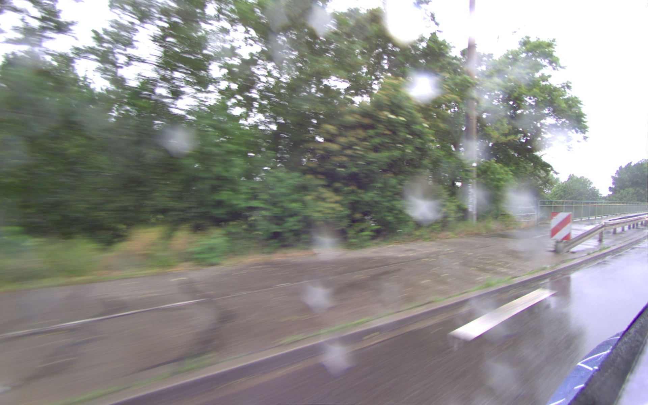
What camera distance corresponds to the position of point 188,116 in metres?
7.01

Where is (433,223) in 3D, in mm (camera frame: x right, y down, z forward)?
(4099, 881, 12101)

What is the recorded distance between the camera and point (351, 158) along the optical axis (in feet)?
29.3

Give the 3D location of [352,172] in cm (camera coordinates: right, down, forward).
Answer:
(96, -74, 968)

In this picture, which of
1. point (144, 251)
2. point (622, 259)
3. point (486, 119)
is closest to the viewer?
point (144, 251)

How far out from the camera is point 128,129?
666cm

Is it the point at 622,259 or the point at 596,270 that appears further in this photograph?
the point at 622,259

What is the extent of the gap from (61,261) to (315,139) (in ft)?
19.9

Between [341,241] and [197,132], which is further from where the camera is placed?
[341,241]

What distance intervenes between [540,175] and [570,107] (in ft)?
38.3

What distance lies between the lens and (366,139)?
29.8 feet

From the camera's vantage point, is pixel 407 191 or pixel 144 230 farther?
pixel 407 191

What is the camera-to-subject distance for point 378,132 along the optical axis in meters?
9.03

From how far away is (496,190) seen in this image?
14483mm

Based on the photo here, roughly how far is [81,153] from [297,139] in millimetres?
5539

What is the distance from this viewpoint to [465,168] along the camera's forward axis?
13120 millimetres

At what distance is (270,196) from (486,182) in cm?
1079

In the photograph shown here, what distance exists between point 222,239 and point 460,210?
35.3 feet

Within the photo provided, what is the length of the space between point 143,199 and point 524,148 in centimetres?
1927

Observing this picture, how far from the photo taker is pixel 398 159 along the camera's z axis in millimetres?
9806

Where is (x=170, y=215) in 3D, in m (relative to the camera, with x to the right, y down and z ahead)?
(-3.09, 0.34, 6.96)

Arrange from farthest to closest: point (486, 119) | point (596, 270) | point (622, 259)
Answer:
point (486, 119) → point (622, 259) → point (596, 270)

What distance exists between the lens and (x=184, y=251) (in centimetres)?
679
